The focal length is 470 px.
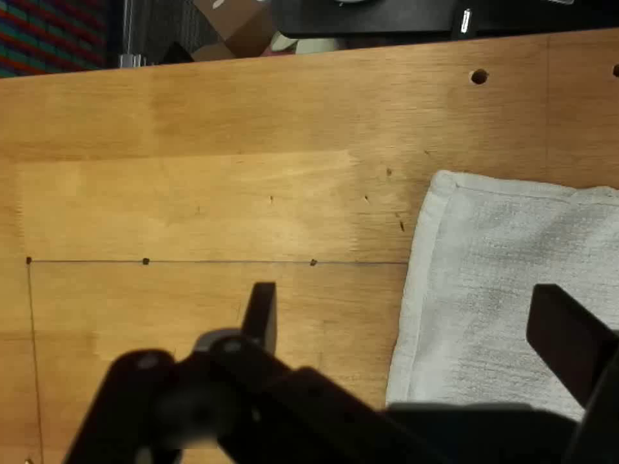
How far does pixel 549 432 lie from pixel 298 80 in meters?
0.283

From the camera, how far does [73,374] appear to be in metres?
0.384

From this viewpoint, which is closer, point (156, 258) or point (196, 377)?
point (196, 377)

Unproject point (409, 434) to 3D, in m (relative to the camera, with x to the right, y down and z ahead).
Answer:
(0.016, 0.033, 0.078)

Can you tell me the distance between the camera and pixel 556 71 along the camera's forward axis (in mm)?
288

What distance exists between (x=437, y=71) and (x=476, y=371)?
0.645ft

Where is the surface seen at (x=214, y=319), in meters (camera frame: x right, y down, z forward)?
(-0.070, 0.065, 0.351)

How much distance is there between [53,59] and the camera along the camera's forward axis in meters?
1.156

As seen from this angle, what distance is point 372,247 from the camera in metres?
0.321

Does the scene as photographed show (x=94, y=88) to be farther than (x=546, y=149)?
Yes

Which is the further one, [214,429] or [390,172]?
[390,172]

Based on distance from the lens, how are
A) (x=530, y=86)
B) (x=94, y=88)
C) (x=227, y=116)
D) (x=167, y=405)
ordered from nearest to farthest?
(x=167, y=405) < (x=530, y=86) < (x=227, y=116) < (x=94, y=88)

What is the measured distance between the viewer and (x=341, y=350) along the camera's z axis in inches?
12.98

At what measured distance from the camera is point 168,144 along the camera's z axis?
353mm

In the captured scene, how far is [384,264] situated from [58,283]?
0.857 ft

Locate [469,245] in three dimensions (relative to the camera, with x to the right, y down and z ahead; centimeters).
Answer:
(10.4, 0.9, 30.5)

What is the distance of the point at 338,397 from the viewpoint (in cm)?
8.9

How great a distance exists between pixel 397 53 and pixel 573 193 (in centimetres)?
14.3

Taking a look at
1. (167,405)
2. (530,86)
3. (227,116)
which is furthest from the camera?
(227,116)

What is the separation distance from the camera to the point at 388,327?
0.322 metres

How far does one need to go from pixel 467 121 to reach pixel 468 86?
2.2cm

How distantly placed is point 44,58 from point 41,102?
2.996 ft

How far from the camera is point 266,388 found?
92mm
